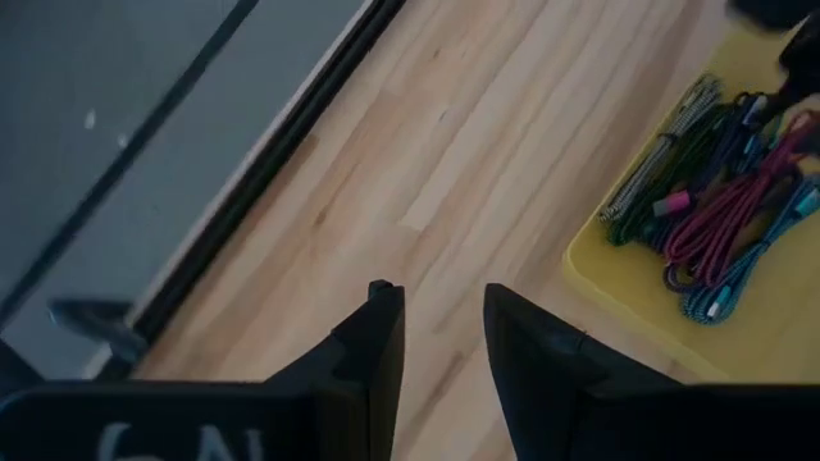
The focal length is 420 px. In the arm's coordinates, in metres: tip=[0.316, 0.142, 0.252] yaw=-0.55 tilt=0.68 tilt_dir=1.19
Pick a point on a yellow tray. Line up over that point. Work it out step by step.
Yellow tray: pixel (761, 347)
Spot straight below the gripper: (467, 350)
Offset right in the image: about 0.233 m
Offset up in the image: about -0.001 m
Image right, in the arm's axes = (cos(yaw), sin(yaw)) = (cos(-0.55), sin(-0.55)) = (0.853, -0.523)
Image up, in the arm's axes = (-sin(yaw), cos(yaw)) = (0.523, 0.853)
Move = offset right * image right + offset up * image up = 0.233 * (0.853, -0.523) + (-0.001) * (0.523, 0.853) = (0.198, -0.123) m
New position = tip + move = (0.316, 0.142) + (0.198, -0.123) = (0.514, 0.019) m
Length of the move = sqrt(0.198^2 + (-0.123)^2) = 0.233 m
Lined up to begin with (within 0.02 m)? 0.233 >= 0.02, so no
